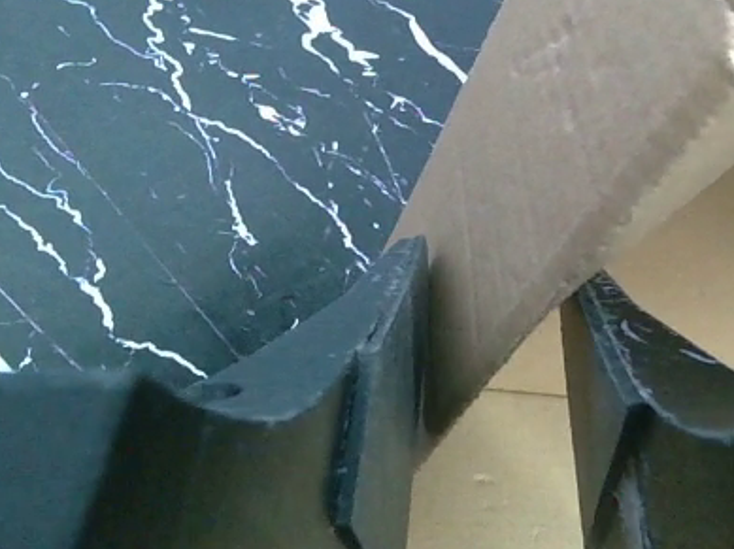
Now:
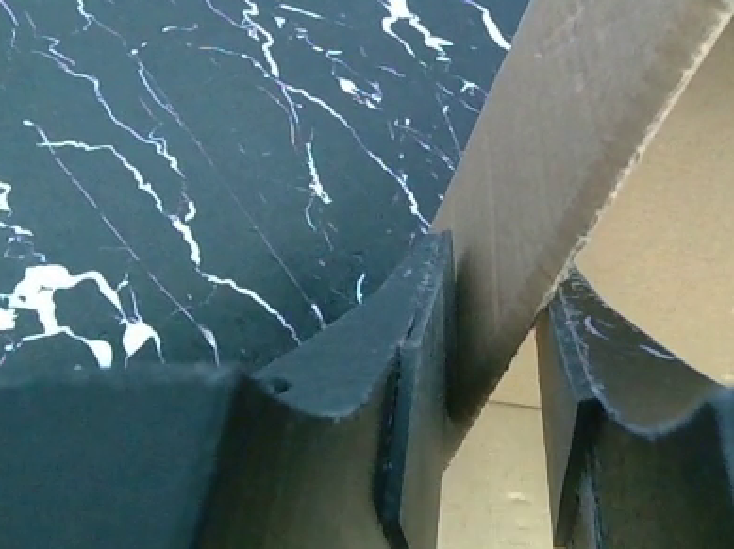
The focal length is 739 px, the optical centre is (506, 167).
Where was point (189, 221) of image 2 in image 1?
[99, 282]
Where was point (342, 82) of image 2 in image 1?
[261, 109]
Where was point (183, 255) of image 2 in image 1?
[94, 321]
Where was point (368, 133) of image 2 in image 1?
[294, 162]
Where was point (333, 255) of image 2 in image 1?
[262, 303]
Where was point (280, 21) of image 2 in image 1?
[189, 47]
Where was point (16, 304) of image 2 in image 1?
out of view
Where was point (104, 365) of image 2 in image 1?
hidden
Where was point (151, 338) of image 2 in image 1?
hidden
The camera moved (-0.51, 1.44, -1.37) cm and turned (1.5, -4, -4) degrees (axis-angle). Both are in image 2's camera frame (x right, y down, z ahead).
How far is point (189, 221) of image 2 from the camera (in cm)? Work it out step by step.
Same point in image 1: (99, 282)
Lens distortion: small
Without the rotation = (99, 282) rotated by (-1.5, 4, 4) degrees = (155, 271)
Parallax in y = 271 - 221 = 50 px
Pixels from centre = 271 - 167 = 104 px
Depth = (focal length · move down - pixels from centre · move ahead) / parallax = (739 · 1.44 - 104 · (-1.37)) / 50 = (1064.16 - (-142.48)) / 50 = 1206.64 / 50 = 24.1 cm
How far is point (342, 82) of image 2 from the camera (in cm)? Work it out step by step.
Same point in image 1: (261, 109)
Lens distortion: small
Without the rotation = (261, 109) rotated by (-1.5, 4, 4) degrees = (321, 115)
Parallax in y = 115 - 82 = 33 px
Pixels from centre = 115 - 167 = -52 px
Depth = (focal length · move down - pixels from centre · move ahead) / parallax = (739 · 1.44 - (-52) · (-1.37)) / 33 = (1064.16 - 71.24) / 33 = 992.92 / 33 = 30.1 cm
